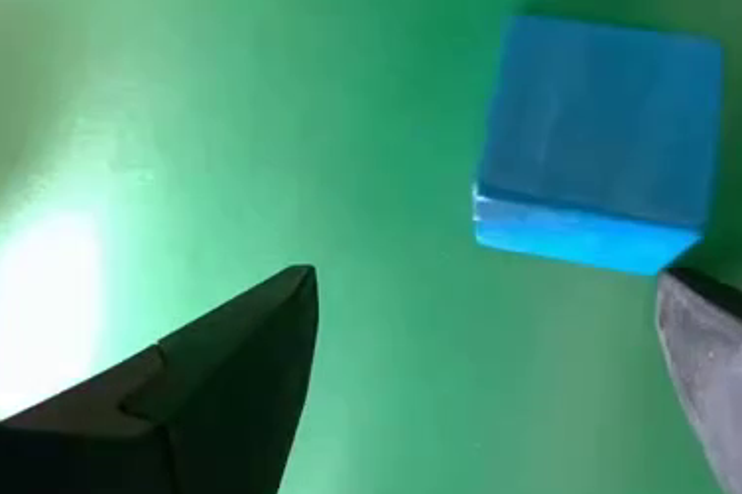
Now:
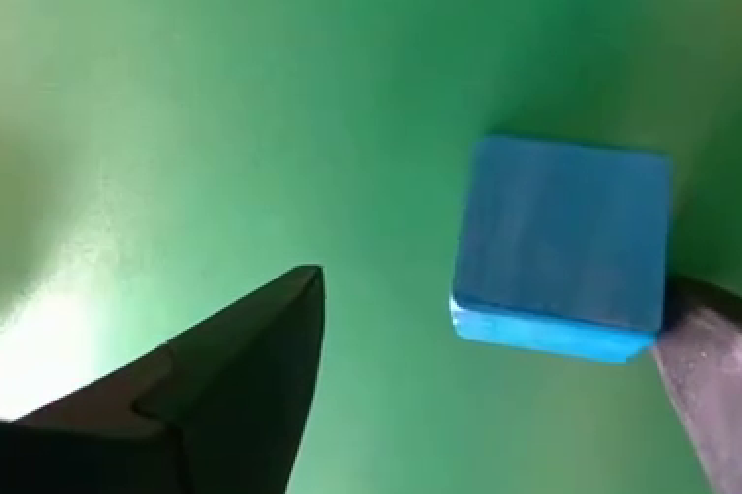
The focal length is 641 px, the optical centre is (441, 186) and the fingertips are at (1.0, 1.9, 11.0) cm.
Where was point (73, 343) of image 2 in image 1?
[77, 246]
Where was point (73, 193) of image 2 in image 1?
[72, 79]
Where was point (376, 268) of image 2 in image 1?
[392, 163]
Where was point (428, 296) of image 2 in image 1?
[445, 193]
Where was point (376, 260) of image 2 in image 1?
[397, 149]
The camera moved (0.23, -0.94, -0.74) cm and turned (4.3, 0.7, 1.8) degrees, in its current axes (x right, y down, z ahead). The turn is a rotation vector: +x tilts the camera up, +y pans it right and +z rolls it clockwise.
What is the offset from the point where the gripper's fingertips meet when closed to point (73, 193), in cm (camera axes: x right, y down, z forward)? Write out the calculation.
Match in image 1: (72, 79)
Lens distortion: small
With the camera's turn undone = (72, 79) rotated by (-4.3, -0.7, -1.8) degrees = (62, 139)
Shift in y = 139 - 193 = -54 px
Pixels from centre = 139 - 186 = -47 px
Depth = (focal length * move down - pixels from centre * move ahead) / shift = (641 * (-0.94) - (-47) * (-0.74)) / (-54) = (-602.54 - 34.78) / (-54) = -637.32 / (-54) = 11.8 cm
Right of the camera = (x - centre x) * depth / focal length = (73 - 441) * 11.8 / 641 = -6.8 cm
Down from the camera = (y - centre y) * depth / focal length = (193 - 186) * 11.8 / 641 = 0.1 cm
From the fingertips = (right, down, depth) - fingertips = (-6.8, 0.1, 11.8) - (1.0, 1.9, 11.0) = (-7.8, -1.8, 0.8) cm
Would closing now pinch that exact spot? no
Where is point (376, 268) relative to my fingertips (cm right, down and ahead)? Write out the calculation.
Match in image 1: (392, 163)
Lens distortion: small
With the camera's turn undone = (392, 163) rotated by (-4.3, -0.7, -1.8) degrees = (384, 213)
Shift in y = 213 - 268 = -55 px
Pixels from centre = 213 - 186 = 27 px
Depth = (focal length * move down - pixels from centre * move ahead) / shift = (641 * (-0.94) - 27 * (-0.74)) / (-55) = (-602.54 - (-19.98)) / (-55) = -582.56 / (-55) = 10.6 cm
Right of the camera = (x - centre x) * depth / focal length = (376 - 441) * 10.6 / 641 = -1.1 cm
Down from the camera = (y - centre y) * depth / focal length = (268 - 186) * 10.6 / 641 = 1.4 cm
From the fingertips = (right, down, depth) - fingertips = (-1.1, 1.4, 10.6) - (1.0, 1.9, 11.0) = (-2.1, -0.5, -0.4) cm
Would closing now pinch that exact spot? maybe
